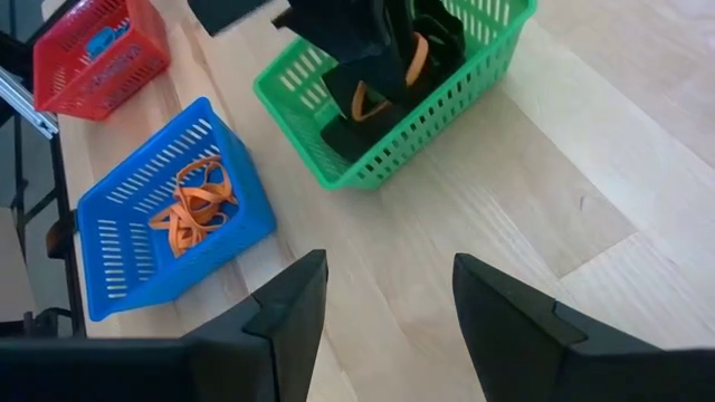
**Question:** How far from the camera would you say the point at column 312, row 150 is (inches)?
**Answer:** 9.0 inches

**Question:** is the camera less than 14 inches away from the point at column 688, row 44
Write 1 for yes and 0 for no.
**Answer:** 1

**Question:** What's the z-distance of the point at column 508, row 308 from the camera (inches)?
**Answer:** 2.9 inches

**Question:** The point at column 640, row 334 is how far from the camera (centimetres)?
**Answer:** 17.9 centimetres

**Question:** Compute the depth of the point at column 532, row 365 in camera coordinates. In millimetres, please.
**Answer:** 66 millimetres

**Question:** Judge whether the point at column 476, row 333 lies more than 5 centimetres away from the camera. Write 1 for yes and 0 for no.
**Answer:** 1

